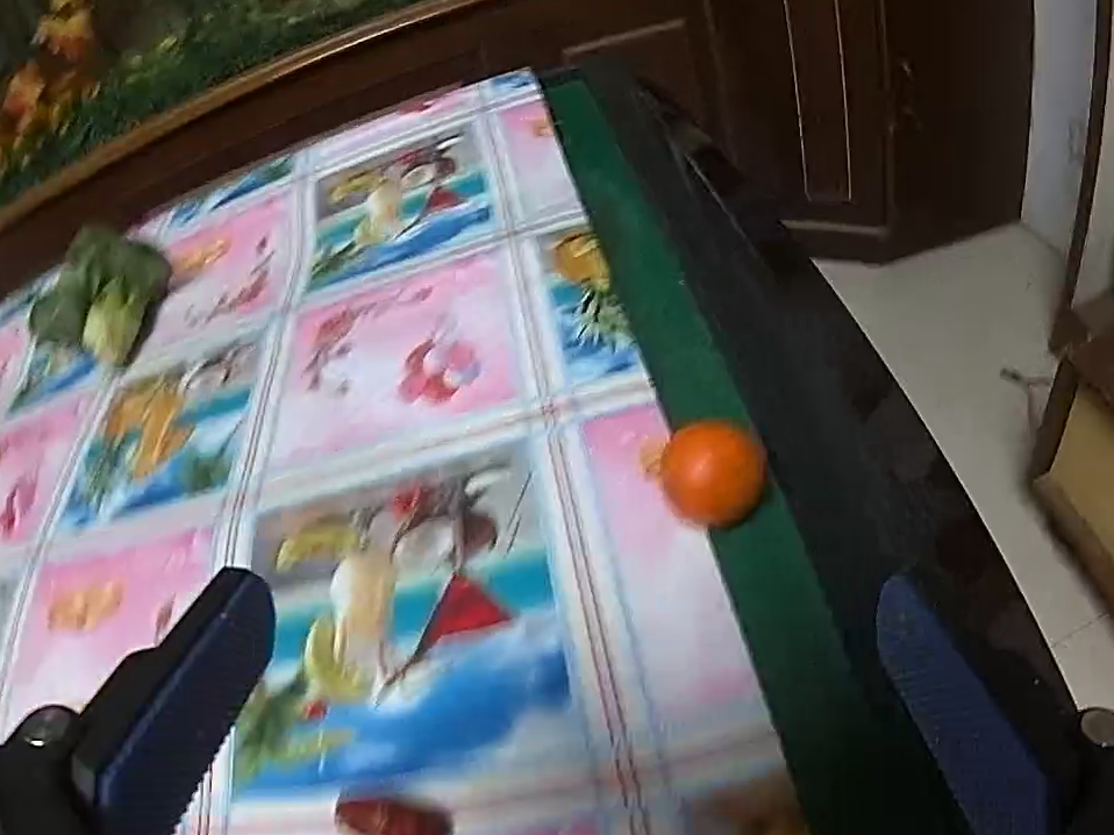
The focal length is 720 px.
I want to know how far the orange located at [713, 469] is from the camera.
About 21.4cm.
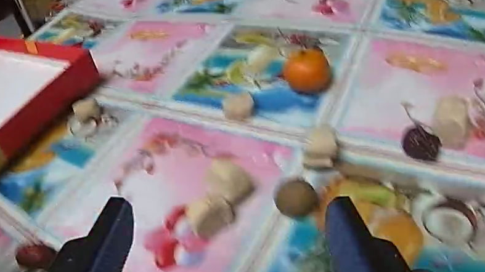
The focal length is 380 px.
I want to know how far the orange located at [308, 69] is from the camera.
About 27.5cm.
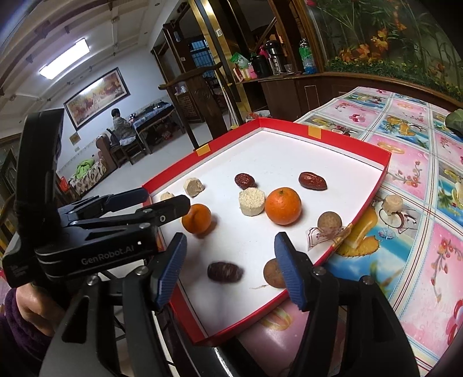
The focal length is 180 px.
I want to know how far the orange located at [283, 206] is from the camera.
About 14.5cm.
